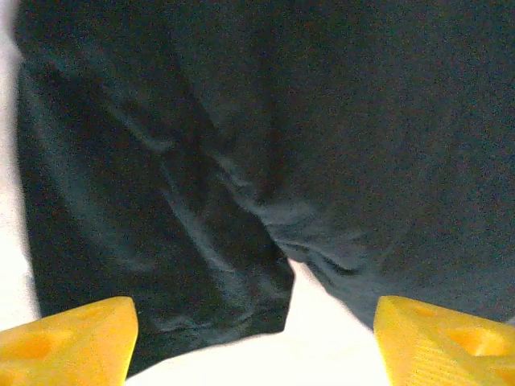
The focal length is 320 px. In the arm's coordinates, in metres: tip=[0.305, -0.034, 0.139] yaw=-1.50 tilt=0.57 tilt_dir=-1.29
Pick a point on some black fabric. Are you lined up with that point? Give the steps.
Black fabric: at (199, 140)
Where the gripper would land: (149, 198)
Offset right in the image ≈ 0.031 m
Offset up in the image ≈ 0.032 m
Image right, in the arm's axes = (cos(yaw), sin(yaw)) = (cos(-1.50), sin(-1.50)) = (0.071, -0.997)
Image up, in the arm's axes = (-sin(yaw), cos(yaw)) = (0.997, 0.071)
Move = offset right · image right + offset up · image up = 0.031 · (0.071, -0.997) + 0.032 · (0.997, 0.071) = (0.034, -0.029) m
Goal = tip + move = (0.305, -0.034) + (0.034, -0.029) = (0.339, -0.063) m
Length of the move = √(0.034² + (-0.029)²) = 0.045 m
Lined up (within 0.02 m)? 0.045 ≥ 0.02, so no
